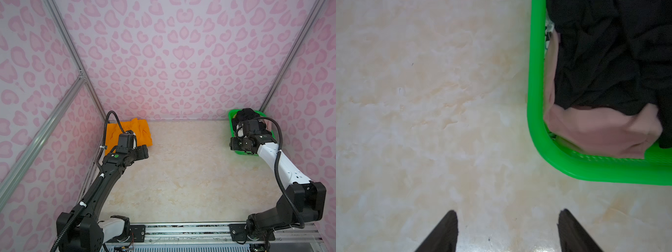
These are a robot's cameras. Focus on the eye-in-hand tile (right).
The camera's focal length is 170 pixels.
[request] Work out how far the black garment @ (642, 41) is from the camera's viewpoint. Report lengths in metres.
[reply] 0.162 metres
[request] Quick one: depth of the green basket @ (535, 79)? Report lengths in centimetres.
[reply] 17.5 centimetres
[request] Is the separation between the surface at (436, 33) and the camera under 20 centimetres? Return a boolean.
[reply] False
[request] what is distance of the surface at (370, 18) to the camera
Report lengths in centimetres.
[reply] 30.5 centimetres
